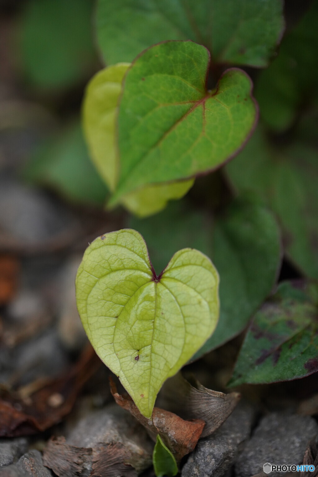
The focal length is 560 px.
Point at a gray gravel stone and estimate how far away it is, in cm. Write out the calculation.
Position in the image: (114, 433)
Endpoints: (78, 422), (152, 448)
Span in the image = √((152 − 78)² + (448 − 422)²) = 78 px
Real span ≈ 2.2 cm
Depth = focal length × real span / span in the image = 560 × 2.2 / 78 = 15.8 cm
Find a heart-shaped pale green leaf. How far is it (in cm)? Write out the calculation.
Position in the image: (145, 310)
Endpoints: (122, 230), (150, 415)
Span in the image = √((150 − 122)² + (415 − 230)²) = 187 px
Real span ≈ 4.6 cm
Depth = focal length × real span / span in the image = 560 × 4.6 / 187 = 13.8 cm
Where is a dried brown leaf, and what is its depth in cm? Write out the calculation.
Position in the image: (165, 425)
Endpoints: (111, 393), (195, 443)
Span in the image = √((195 − 111)² + (443 − 393)²) = 98 px
Real span ≈ 2.5 cm
Depth = focal length × real span / span in the image = 560 × 2.5 / 98 = 14.3 cm
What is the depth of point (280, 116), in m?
0.19
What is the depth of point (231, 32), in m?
0.16
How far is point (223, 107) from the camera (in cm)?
14.6
